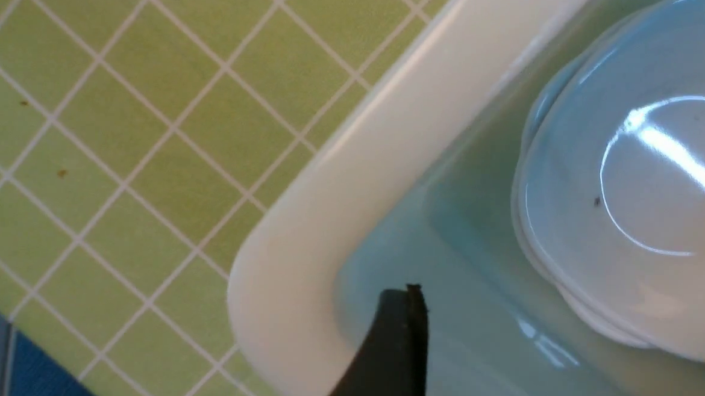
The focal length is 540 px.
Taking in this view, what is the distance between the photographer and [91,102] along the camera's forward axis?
0.26m

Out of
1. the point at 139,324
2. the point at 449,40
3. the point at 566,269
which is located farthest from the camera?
the point at 139,324

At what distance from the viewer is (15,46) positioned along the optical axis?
26.5cm

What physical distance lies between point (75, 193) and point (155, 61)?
76 millimetres

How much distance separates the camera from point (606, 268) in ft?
0.73

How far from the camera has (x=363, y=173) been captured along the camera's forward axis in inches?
4.45

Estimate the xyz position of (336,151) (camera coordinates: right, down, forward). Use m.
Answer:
(-0.003, -0.010, 0.113)

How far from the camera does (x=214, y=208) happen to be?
261 millimetres

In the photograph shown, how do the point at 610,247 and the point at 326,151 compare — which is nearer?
the point at 326,151

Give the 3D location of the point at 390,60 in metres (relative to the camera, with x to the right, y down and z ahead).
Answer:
(0.017, -0.062, 0.243)

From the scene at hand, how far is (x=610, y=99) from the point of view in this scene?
0.702 ft

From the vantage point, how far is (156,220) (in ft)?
0.87

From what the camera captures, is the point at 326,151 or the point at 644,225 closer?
the point at 326,151

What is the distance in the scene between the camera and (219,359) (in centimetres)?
27.0

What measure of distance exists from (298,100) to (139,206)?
0.09m

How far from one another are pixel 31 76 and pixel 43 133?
28mm

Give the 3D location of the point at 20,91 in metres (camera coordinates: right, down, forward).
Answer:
(-0.160, -0.051, 0.268)

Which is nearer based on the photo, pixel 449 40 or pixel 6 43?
pixel 449 40

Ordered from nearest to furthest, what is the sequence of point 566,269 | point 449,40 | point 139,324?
point 449,40 → point 566,269 → point 139,324

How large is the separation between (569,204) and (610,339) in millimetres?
75

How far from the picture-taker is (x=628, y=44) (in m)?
0.20

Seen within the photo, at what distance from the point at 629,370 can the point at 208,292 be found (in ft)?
0.66

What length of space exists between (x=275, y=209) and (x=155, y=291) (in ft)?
0.58
